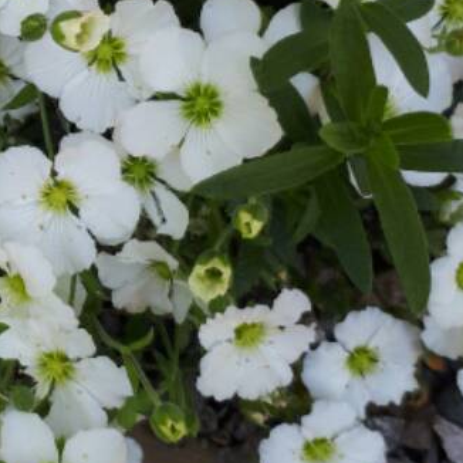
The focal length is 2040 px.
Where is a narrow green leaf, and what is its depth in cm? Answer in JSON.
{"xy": [399, 222], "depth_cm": 35.5}
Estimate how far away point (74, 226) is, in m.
0.37
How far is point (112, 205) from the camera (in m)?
0.37
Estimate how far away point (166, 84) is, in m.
0.37
